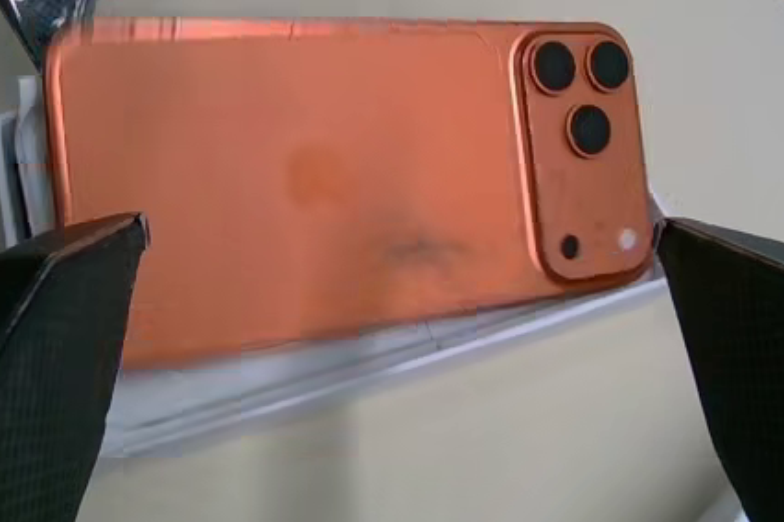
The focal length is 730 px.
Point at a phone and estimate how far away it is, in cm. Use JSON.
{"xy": [332, 175], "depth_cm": 15.0}
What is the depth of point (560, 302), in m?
0.191
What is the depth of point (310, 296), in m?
0.146
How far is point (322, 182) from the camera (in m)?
0.149
